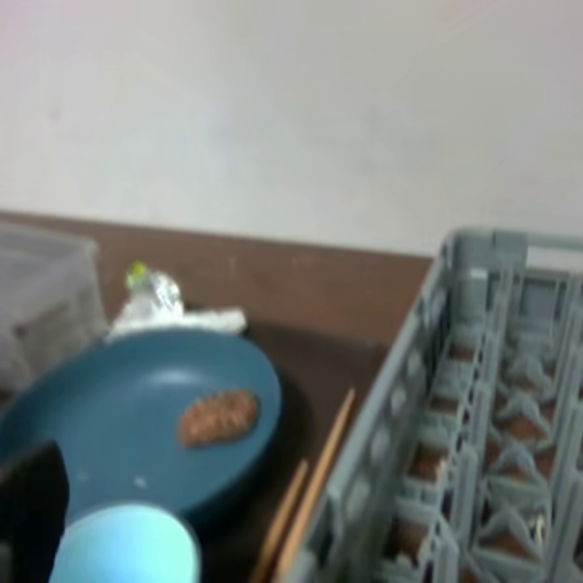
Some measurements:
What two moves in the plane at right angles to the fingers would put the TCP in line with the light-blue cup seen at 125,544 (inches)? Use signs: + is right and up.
(-4.0, -5.8)
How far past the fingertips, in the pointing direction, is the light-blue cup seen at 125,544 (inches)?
4.2
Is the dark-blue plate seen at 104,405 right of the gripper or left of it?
left
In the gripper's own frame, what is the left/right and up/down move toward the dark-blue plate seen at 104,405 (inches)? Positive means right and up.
(-7.5, -7.7)
